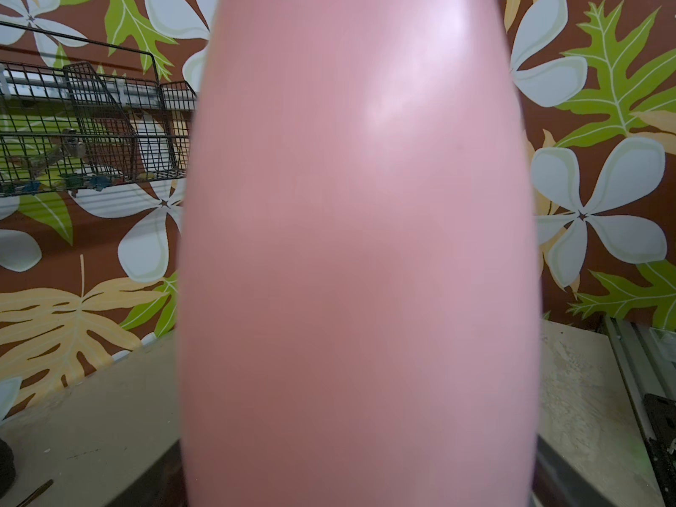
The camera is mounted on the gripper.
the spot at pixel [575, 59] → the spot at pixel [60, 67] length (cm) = 77
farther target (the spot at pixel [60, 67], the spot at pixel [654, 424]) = spot at pixel [60, 67]
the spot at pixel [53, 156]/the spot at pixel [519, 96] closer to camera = spot at pixel [53, 156]
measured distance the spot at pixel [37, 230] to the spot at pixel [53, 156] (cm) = 18
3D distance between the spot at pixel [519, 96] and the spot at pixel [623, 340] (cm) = 45
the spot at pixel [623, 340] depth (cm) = 46
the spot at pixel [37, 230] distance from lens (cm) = 43
